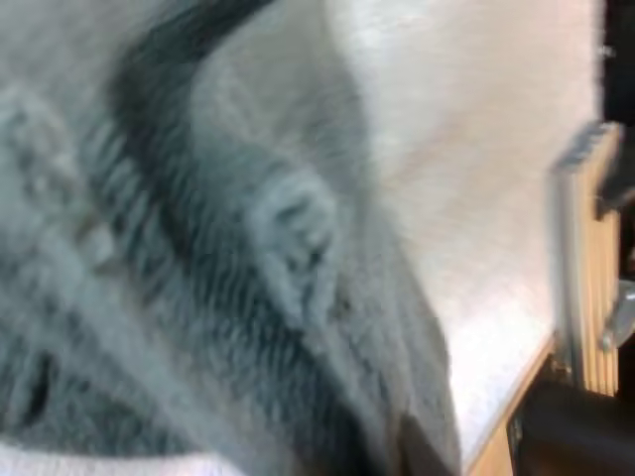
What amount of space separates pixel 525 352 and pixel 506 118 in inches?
6.25

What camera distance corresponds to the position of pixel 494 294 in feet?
1.041

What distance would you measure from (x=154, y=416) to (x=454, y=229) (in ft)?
0.601

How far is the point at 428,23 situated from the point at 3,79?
162mm

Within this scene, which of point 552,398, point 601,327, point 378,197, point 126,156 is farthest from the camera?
point 601,327

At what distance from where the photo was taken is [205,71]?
0.363ft

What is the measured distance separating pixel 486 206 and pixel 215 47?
0.199m

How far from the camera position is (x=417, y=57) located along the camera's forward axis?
214 mm

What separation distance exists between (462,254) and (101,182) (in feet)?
0.675

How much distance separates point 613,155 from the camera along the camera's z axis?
1.237ft

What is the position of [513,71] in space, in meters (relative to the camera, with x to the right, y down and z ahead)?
(0.083, -0.080, 0.275)

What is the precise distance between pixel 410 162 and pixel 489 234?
0.099 meters

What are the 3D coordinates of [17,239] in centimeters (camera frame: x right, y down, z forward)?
(-4.6, -0.1, 9.0)

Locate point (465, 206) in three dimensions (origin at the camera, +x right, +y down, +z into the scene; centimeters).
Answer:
(6.1, -1.9, 27.0)

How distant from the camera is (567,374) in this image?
35.9 cm

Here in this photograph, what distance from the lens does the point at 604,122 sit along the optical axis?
379 millimetres

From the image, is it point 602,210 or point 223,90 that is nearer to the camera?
point 223,90

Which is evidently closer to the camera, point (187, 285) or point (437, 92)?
point (187, 285)

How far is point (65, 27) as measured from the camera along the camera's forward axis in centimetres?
9.1

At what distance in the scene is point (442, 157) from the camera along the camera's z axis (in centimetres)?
24.4

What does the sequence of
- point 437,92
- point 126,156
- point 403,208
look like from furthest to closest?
1. point 437,92
2. point 403,208
3. point 126,156

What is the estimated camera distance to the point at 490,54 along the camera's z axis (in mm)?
255
